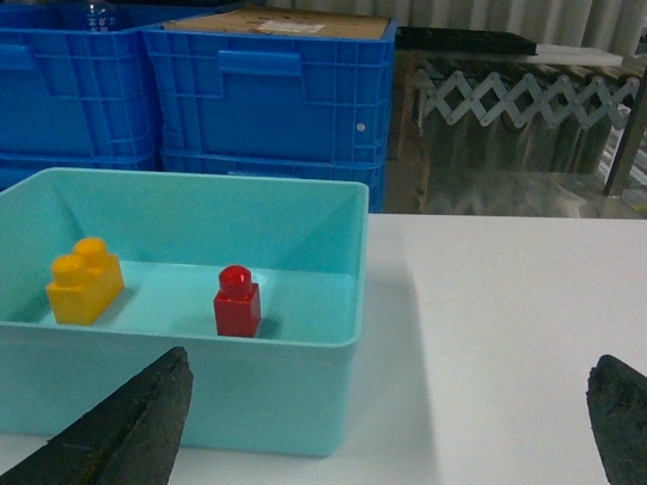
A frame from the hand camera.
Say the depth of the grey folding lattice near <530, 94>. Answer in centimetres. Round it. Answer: about 144cm
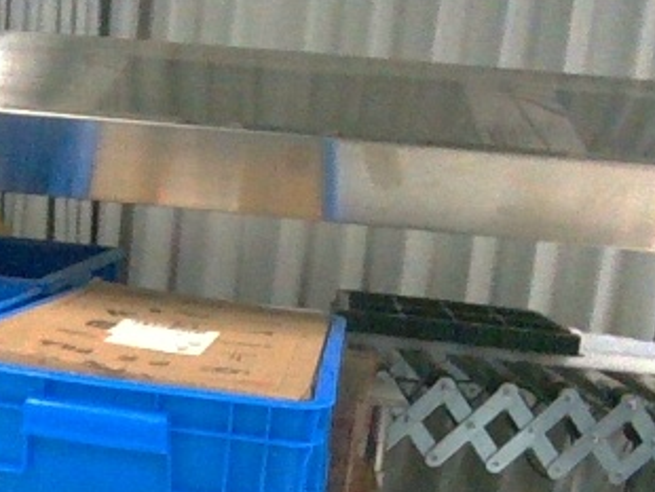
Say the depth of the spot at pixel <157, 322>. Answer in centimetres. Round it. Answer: about 84cm
